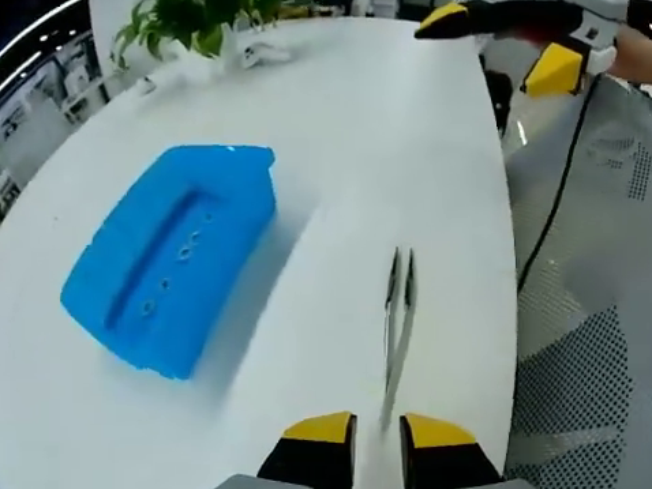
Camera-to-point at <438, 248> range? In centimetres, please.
20.1
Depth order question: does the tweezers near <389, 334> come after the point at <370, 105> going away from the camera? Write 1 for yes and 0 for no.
0
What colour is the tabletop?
White
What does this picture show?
A gripper reaches over a white table holding tweezers and a blue object with a groove in it, with a plant and another gripper at the far side.
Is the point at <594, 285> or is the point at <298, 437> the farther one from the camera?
point at <594, 285>
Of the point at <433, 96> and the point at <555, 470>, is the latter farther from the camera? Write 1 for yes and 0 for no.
0
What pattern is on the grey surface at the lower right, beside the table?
Small dark dots
